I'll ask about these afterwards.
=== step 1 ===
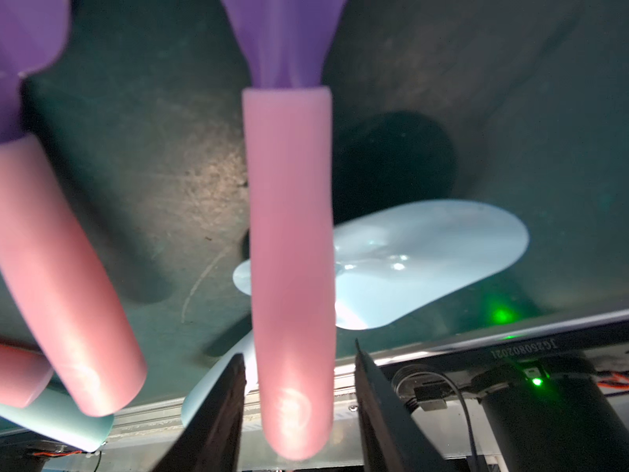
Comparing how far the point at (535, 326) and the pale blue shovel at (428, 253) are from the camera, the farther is the point at (535, 326).
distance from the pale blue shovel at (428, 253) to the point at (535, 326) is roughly 0.13 meters
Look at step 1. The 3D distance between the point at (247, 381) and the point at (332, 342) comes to 0.08 meters.
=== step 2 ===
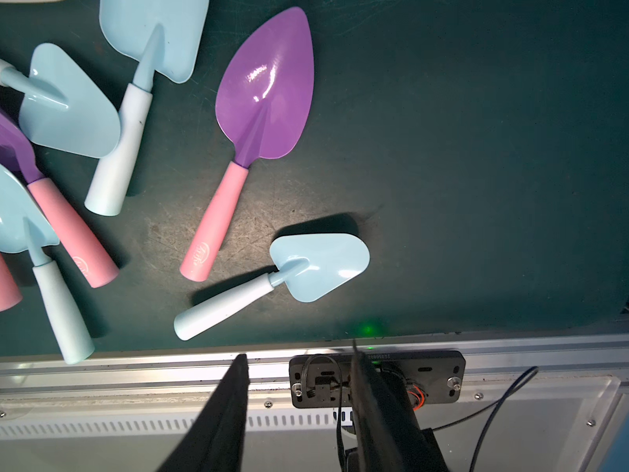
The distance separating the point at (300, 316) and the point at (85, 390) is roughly 0.29 meters.
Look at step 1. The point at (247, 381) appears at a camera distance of 0.14 meters.
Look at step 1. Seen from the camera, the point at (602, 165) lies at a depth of 0.09 meters.
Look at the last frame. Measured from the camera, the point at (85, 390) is 0.32 meters away.
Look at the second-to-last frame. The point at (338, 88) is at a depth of 0.06 meters.
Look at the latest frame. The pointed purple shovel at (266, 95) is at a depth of 0.20 meters.
